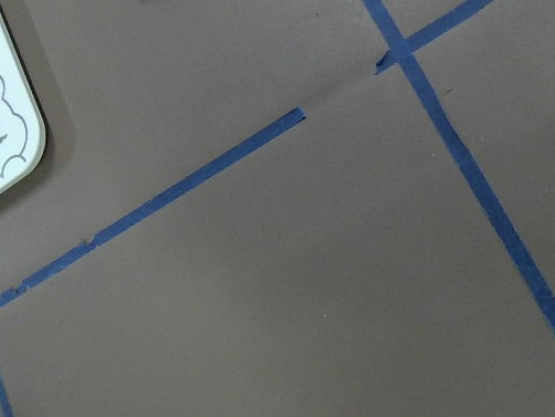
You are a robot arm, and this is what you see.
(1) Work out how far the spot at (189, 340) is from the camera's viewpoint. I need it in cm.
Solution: Looks like 35.7 cm.
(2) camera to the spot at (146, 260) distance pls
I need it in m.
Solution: Estimated at 0.372 m.
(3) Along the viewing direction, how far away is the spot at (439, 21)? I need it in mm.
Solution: Depth: 309 mm.
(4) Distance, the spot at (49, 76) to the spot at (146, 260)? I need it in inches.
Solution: Straight line: 6.8 in.
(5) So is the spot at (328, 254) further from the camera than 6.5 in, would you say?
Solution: yes
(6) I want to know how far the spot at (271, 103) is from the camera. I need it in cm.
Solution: Roughly 34.4 cm.
